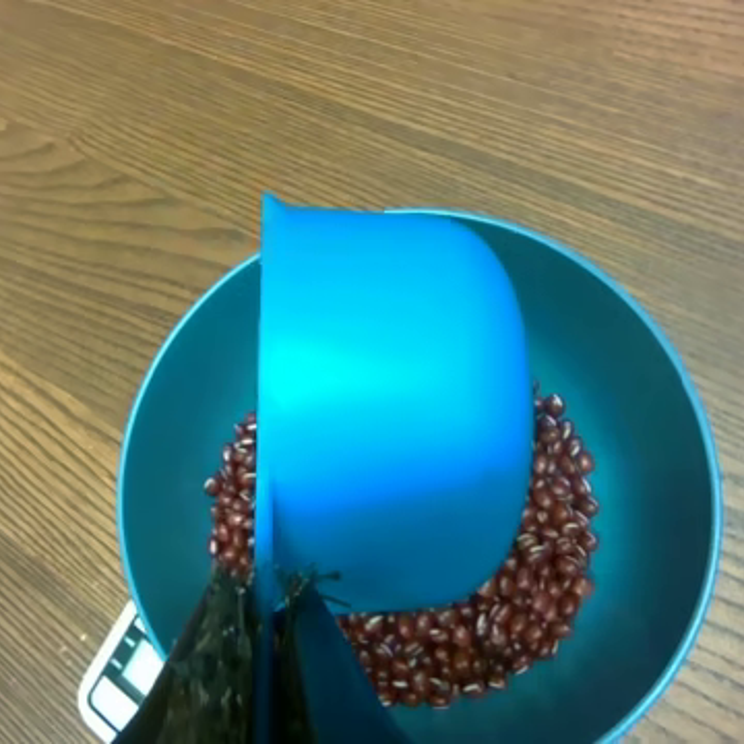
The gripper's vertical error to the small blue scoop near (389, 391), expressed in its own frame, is 2.4 cm up.
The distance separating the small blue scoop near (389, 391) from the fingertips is 3.7 cm.
